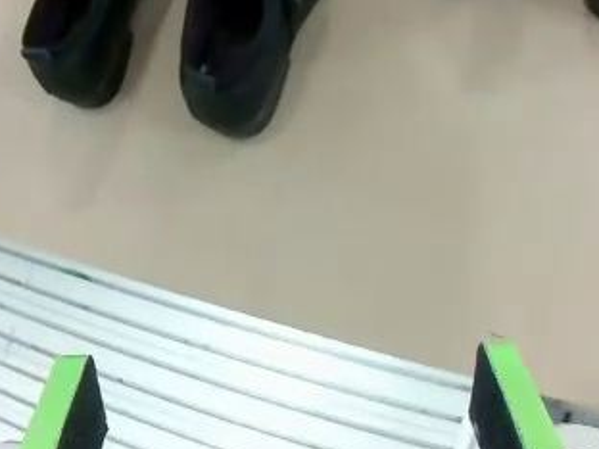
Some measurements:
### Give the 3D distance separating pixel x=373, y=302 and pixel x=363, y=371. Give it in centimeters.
~14.9 cm.

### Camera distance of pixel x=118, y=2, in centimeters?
~52.5 cm.

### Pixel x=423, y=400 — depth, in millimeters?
~629 mm.

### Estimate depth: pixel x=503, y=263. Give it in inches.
~19.8 in.

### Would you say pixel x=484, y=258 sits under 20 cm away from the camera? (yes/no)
No.

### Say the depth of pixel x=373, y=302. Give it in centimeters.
~51.8 cm.

